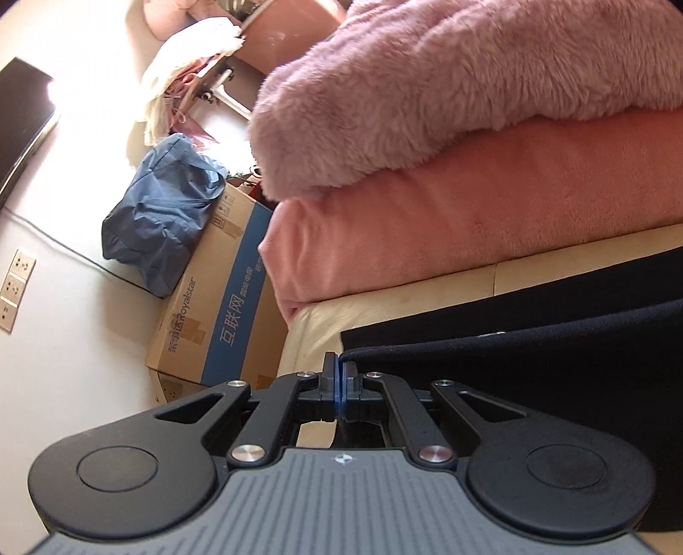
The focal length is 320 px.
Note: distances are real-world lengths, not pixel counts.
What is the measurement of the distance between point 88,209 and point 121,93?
0.575 m

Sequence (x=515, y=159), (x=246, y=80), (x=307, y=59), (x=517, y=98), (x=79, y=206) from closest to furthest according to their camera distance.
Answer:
(x=517, y=98)
(x=515, y=159)
(x=307, y=59)
(x=79, y=206)
(x=246, y=80)

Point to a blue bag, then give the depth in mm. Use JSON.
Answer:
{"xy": [162, 222], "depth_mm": 822}

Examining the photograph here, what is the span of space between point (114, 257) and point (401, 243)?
88.4 cm

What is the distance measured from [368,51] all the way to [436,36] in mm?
58

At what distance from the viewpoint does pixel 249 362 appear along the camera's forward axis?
3.168ft

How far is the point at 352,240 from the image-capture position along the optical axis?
1.040 ft

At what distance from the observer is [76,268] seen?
78.4 centimetres

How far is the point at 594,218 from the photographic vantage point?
16.9 cm

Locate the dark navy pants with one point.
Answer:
[534, 354]

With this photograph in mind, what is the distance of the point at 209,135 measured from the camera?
1175 millimetres

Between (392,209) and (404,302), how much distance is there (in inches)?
3.40

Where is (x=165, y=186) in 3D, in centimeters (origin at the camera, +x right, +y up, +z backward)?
(-56.8, 32.4, -87.4)

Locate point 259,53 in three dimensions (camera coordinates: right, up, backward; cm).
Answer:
(-42.6, 121.7, -128.0)

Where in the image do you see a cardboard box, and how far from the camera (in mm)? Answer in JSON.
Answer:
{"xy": [222, 308], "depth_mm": 948}

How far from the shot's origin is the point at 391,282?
282mm

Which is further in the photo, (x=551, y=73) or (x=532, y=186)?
(x=532, y=186)

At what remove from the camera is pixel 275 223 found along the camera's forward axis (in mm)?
411

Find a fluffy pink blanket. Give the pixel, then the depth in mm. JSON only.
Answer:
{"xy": [448, 86], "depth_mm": 189}

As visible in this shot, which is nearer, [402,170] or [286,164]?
[402,170]

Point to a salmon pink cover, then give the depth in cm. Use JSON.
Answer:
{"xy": [470, 222], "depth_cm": 23.6}

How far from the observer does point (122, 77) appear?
92.6 centimetres
